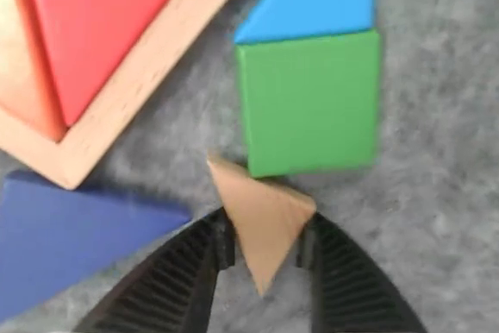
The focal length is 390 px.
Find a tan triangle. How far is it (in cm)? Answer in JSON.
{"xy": [262, 210], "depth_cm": 11.8}
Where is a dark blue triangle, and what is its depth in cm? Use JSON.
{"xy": [64, 227], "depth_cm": 11.5}
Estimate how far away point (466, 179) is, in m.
0.128
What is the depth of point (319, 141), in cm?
11.6
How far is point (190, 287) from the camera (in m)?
0.093
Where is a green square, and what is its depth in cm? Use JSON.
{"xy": [309, 102], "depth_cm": 11.1}
